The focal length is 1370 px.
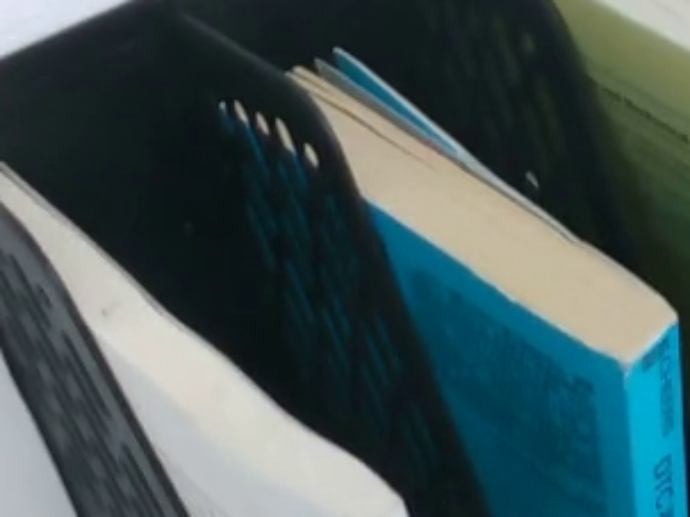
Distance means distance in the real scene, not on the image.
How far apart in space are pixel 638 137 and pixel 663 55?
36 millimetres

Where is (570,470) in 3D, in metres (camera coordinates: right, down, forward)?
(0.059, 0.056, 0.357)

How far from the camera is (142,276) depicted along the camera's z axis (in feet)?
1.481

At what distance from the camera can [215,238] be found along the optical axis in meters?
0.452

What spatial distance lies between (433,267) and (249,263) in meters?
0.102

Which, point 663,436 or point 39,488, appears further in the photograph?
point 39,488

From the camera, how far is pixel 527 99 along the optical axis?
1.427 feet

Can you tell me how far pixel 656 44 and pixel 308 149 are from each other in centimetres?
10.2

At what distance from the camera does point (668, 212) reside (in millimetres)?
422

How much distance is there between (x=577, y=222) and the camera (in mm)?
441

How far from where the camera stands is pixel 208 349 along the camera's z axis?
0.302 meters

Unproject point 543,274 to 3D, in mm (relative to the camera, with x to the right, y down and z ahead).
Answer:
(48, 4, 334)

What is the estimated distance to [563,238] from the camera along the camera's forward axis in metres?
0.343

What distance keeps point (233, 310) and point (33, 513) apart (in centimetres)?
10.0

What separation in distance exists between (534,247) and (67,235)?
11.6 centimetres

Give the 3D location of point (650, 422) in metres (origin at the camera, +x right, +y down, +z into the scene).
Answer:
(0.074, 0.040, 0.327)

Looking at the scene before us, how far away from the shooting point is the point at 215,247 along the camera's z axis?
45.5 centimetres

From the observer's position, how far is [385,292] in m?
0.373

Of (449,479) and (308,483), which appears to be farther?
(449,479)

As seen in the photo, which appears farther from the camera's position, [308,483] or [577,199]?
[577,199]

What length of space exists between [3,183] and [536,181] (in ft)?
0.557
